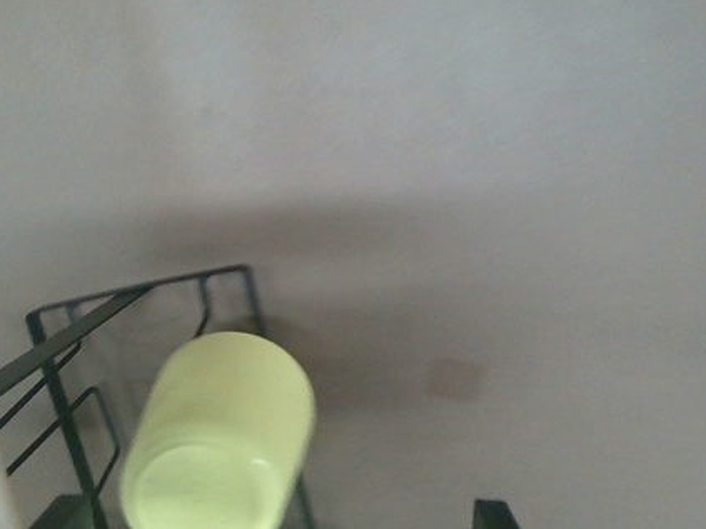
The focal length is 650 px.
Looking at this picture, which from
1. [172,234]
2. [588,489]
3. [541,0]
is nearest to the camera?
[541,0]

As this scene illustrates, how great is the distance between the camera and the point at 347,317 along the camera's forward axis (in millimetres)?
366

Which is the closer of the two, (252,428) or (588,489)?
(252,428)

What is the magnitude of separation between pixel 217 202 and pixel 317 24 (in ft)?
0.356

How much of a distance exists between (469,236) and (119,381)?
0.723 ft

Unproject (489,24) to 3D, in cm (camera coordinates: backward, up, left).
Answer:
(-33.5, 12.3, -7.0)

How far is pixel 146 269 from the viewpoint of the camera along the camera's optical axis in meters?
0.363

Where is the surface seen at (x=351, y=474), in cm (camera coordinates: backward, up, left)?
(-38.5, -12.6, 0.1)

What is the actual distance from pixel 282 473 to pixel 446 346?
0.152m

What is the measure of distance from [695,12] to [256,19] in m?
0.223

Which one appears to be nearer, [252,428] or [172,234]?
[252,428]

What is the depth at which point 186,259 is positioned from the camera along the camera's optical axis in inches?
14.24

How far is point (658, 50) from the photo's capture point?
1.102 feet

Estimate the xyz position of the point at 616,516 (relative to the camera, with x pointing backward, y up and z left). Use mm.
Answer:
(-385, -151, -157)

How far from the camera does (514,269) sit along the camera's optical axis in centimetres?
35.9

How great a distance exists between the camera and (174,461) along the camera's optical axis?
22.8 cm

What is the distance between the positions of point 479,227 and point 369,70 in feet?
0.336

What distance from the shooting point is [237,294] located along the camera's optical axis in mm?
365

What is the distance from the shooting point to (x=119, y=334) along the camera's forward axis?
37.1 centimetres

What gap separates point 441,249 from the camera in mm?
358

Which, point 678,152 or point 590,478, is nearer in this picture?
point 678,152

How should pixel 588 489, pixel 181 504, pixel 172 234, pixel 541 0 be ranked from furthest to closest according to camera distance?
pixel 588 489 > pixel 172 234 > pixel 541 0 > pixel 181 504

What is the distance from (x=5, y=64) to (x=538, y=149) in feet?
0.951
